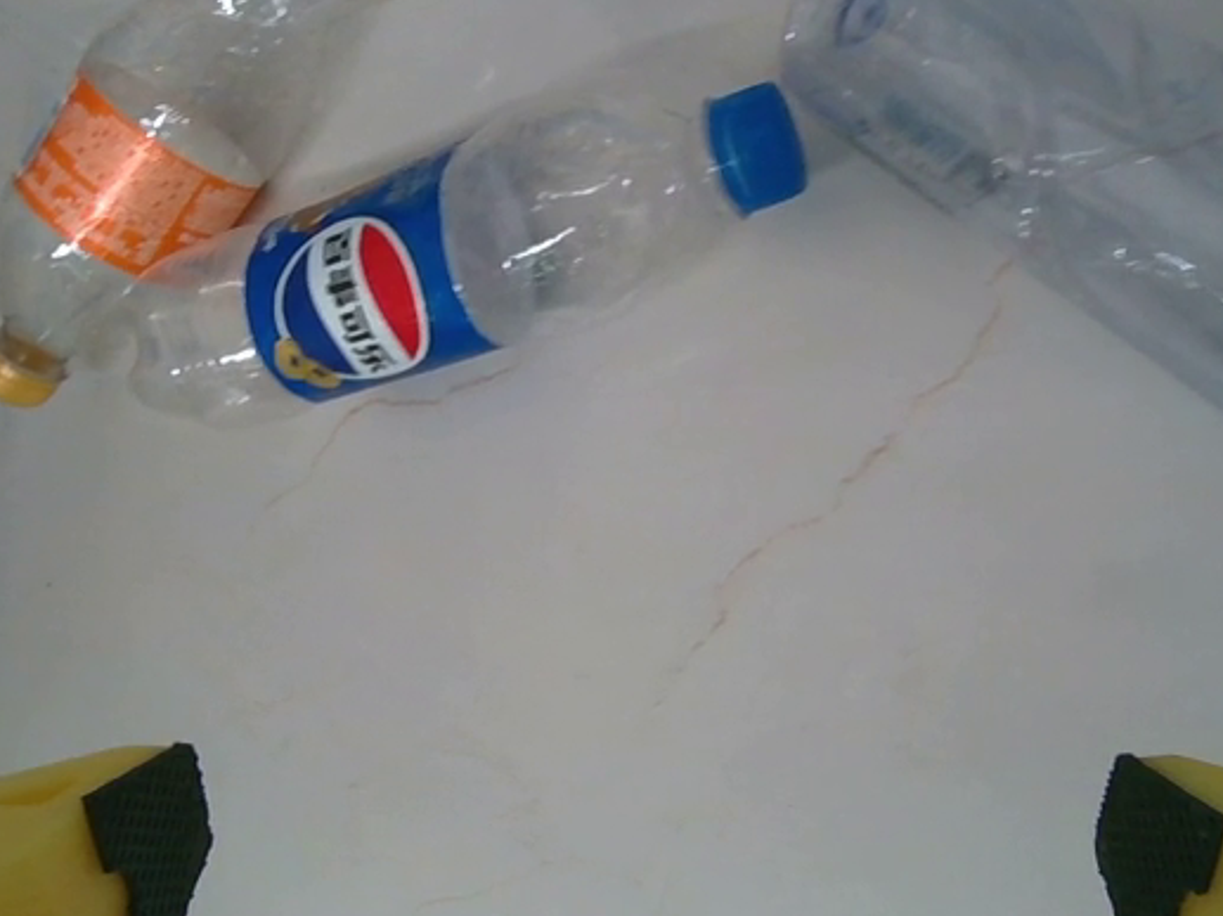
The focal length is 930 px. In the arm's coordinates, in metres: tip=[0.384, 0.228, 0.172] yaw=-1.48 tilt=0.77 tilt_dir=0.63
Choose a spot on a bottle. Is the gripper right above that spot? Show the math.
Bottle: pixel (188, 107)
Spot straight below the gripper: (928, 697)
Gap right in the picture ≈ -0.232 m
Gap up in the picture ≈ 0.196 m
Picture right, in the arm's axes = (cos(yaw), sin(yaw)) = (cos(-1.48), sin(-1.48)) = (0.091, -0.996)
Picture up, in the arm's axes = (-sin(yaw), cos(yaw)) = (0.996, 0.091)
Move = gap right · picture right + gap up · picture up = -0.232 · (0.091, -0.996) + 0.196 · (0.996, 0.091) = (0.174, 0.249) m
Goal = tip + move = (0.384, 0.228) + (0.174, 0.249) = (0.558, 0.477) m
Distance to move = √(0.174² + 0.249²) = 0.304 m
Lined up (within 0.02 m)? 0.304 ≥ 0.02, so no
